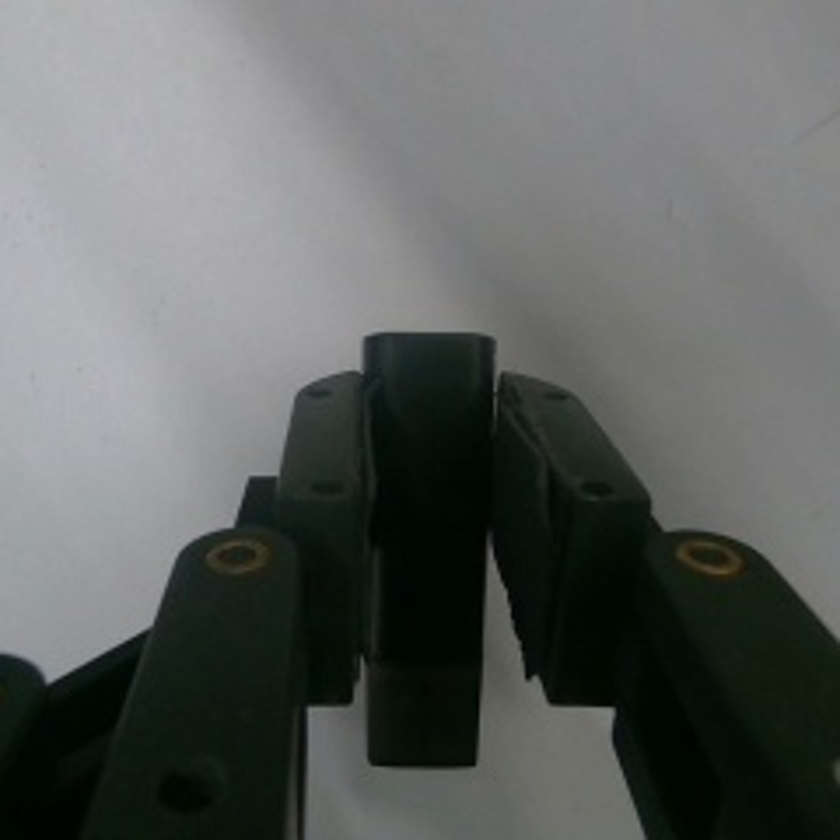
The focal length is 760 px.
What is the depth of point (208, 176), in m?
0.142
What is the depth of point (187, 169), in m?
0.143
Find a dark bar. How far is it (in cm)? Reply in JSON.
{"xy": [428, 372], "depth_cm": 9.6}
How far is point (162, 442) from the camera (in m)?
0.133
